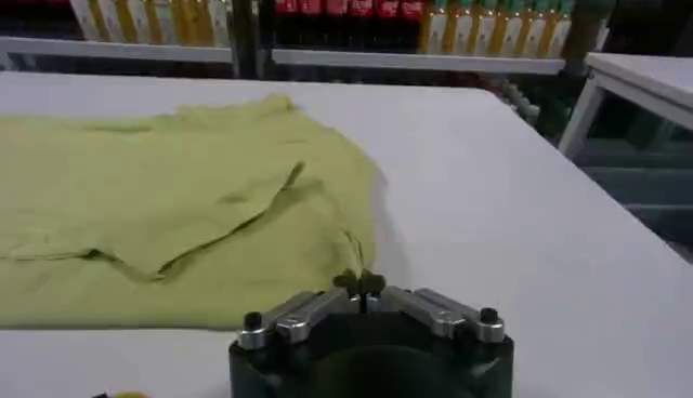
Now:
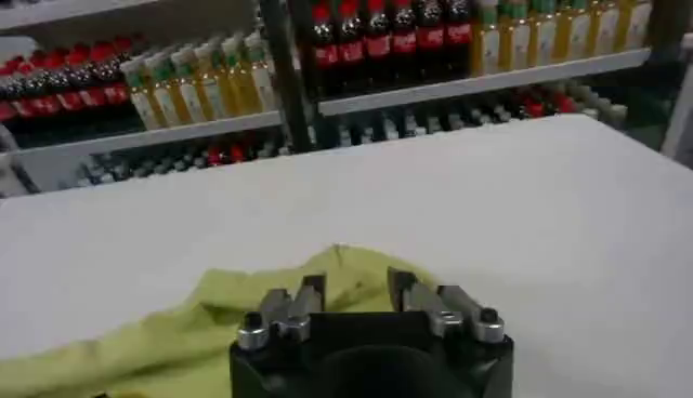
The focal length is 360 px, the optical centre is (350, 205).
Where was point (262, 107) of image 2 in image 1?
[215, 42]
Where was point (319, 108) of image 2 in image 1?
[272, 55]
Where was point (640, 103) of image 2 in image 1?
[553, 108]
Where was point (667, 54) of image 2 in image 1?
[578, 69]
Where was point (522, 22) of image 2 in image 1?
[467, 12]
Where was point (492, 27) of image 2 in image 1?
[441, 11]
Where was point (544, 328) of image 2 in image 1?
[400, 212]
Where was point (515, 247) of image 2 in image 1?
[400, 167]
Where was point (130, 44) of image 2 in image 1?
out of view
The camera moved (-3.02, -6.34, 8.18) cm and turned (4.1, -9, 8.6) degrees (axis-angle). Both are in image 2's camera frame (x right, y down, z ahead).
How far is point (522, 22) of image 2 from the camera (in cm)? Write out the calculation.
Same point in image 1: (467, 12)
Lens distortion: small
Corrected for the turn = (467, 12) rotated by (-4.1, 9, -8.6) degrees = (497, 14)
Shift in x = 497 - 522 = -25 px
Pixels from centre = 497 - 350 = 147 px
Depth = (focal length × move right - pixels from centre × move ahead) / shift = (360 × (-3.02) - 147 × 8.18) / (-25) = (-1087.2 - 1202.46) / (-25) = -2289.66 / (-25) = 91.6 cm
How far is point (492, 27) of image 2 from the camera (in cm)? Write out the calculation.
Same point in image 1: (441, 11)
Lens distortion: small
Corrected for the turn = (441, 11) rotated by (-4.1, 9, -8.6) degrees = (470, 19)
Shift in x = 470 - 492 = -22 px
Pixels from centre = 470 - 350 = 120 px
Depth = (focal length × move right - pixels from centre × move ahead) / shift = (360 × (-3.02) - 120 × 8.18) / (-22) = (-1087.2 - 981.6) / (-22) = -2068.8 / (-22) = 94.0 cm
